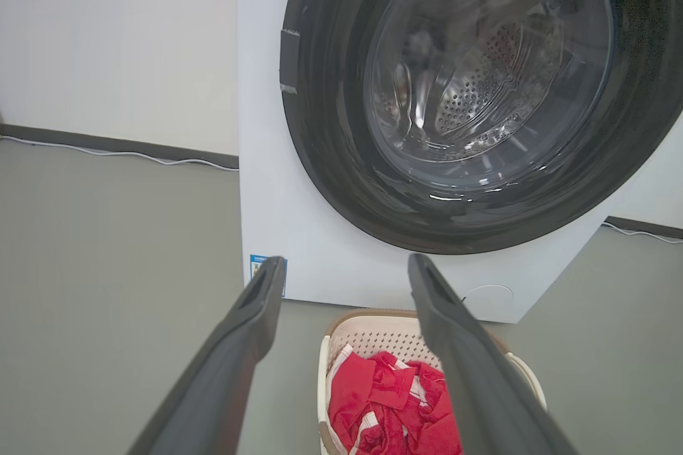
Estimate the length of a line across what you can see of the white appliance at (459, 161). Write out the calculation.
Actual size ≈ 53.7 cm
Endpoints: (239, 161), (644, 161)
Size in the image = 644 - 239 = 405 px
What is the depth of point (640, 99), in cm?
36.0
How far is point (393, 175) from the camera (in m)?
0.432
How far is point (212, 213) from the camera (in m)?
0.796
